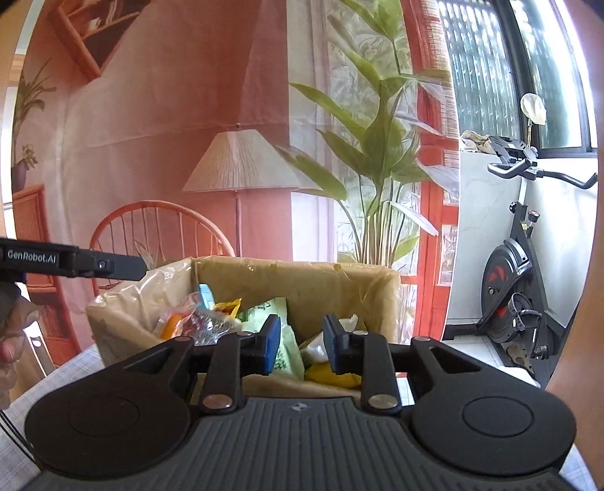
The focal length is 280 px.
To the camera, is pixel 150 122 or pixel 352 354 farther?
pixel 150 122

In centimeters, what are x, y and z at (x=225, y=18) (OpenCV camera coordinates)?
(-16.2, -51.2, 44.6)

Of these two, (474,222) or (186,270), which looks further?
(474,222)

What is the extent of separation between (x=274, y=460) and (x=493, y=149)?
4.490 ft

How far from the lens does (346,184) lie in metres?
0.560

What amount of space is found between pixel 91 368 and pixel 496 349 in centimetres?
159.8

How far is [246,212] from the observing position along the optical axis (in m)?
0.562

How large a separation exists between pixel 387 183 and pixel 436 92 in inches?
10.20

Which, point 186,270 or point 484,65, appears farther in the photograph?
point 484,65

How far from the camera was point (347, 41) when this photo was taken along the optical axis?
1.565ft

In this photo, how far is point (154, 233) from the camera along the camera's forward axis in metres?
0.561

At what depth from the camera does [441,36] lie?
472 mm

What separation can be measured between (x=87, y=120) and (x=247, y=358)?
72.0cm

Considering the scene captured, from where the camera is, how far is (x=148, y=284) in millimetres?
324

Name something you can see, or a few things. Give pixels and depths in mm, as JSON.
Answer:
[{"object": "exercise bike", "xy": [517, 272], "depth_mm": 923}]

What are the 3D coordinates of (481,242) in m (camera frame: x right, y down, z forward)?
(1.039, -0.053, 1.376)

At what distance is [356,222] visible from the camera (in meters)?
0.577

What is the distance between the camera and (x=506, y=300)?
1.027m
